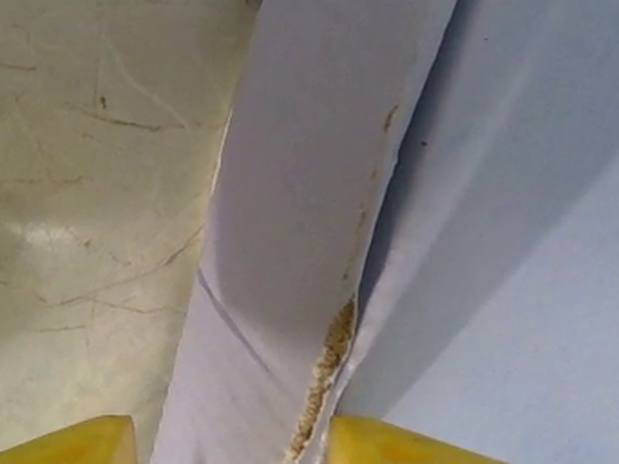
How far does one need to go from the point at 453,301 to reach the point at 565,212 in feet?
0.071

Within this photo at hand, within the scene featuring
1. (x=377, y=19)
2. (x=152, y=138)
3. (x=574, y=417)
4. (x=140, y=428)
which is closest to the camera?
(x=377, y=19)

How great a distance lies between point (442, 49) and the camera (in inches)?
2.85

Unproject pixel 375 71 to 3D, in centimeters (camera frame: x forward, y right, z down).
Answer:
(7.5, 0.7, -1.7)

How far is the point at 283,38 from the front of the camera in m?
0.085

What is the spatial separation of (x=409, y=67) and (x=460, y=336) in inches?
1.85

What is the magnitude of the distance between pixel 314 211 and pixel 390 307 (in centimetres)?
1.6

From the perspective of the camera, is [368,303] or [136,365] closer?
[368,303]

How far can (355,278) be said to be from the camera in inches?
3.26

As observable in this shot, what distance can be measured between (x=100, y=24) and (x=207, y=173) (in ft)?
0.096

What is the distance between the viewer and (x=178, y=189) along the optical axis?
4.07 inches

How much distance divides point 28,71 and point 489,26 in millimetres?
52

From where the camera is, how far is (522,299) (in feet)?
0.367

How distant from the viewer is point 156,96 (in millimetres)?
93

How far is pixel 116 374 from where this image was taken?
0.115 metres

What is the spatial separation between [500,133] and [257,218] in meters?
0.031

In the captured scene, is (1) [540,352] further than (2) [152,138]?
Yes

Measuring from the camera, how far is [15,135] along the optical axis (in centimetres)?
8.4

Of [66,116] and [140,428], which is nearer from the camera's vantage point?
[66,116]

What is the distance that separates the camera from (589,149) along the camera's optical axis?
3.91 inches

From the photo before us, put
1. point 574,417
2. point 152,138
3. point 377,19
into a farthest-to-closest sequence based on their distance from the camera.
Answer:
1. point 574,417
2. point 152,138
3. point 377,19

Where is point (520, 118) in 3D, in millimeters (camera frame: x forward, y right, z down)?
(86, 24, -13)

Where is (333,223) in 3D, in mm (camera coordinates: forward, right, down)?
(82, 3, -1)
